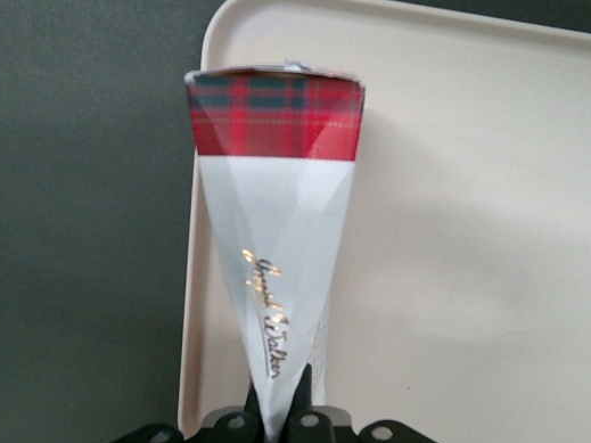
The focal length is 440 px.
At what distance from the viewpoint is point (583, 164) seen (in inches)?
9.32

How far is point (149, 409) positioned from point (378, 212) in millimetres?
180

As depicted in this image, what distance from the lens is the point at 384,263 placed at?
245mm

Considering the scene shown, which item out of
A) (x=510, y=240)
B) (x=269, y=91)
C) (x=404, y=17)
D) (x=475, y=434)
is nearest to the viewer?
(x=269, y=91)

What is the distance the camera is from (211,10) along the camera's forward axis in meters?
0.221

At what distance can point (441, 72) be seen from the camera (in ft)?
0.745

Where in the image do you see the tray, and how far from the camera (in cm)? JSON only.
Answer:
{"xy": [492, 260], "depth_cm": 24.6}

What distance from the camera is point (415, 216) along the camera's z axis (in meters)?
0.241

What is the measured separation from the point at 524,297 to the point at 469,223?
5.8 centimetres

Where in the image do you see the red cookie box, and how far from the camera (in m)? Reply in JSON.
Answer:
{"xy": [275, 247], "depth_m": 0.116}

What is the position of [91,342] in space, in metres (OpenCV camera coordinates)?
(-0.117, 0.070, 0.255)

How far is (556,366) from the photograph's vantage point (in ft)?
0.851

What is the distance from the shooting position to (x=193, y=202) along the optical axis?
0.775ft

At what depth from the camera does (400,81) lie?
228 mm

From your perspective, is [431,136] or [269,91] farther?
[431,136]

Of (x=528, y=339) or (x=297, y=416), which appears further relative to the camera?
(x=528, y=339)

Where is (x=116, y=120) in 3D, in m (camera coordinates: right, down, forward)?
(-0.091, -0.051, 0.231)

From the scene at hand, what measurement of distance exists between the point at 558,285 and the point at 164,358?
234mm

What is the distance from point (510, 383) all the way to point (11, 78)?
32.3cm
